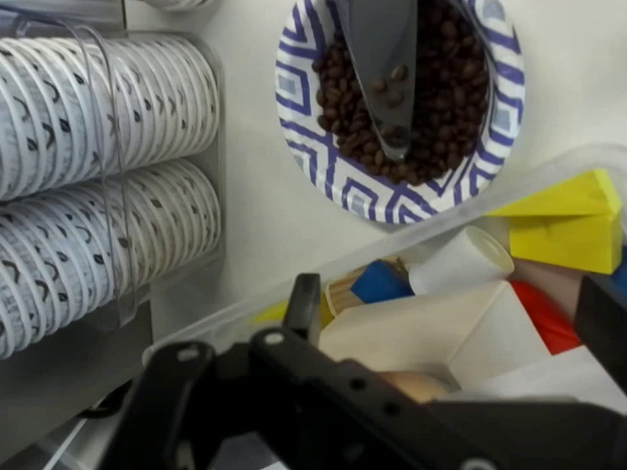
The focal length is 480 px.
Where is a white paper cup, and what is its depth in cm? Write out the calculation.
Position in the image: (470, 263)
Endpoints: (409, 269), (504, 248)
Apparent span = √((504 − 409)² + (269 − 248)²) = 97 px
True span ≈ 5.6 cm
Depth = focal length × true span ÷ apparent span = 480 × 5.6 ÷ 97 = 27.7 cm
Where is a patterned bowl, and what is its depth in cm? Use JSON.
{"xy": [383, 201], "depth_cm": 29.5}
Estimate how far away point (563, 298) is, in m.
0.283
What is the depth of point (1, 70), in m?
0.248
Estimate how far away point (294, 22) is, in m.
0.278
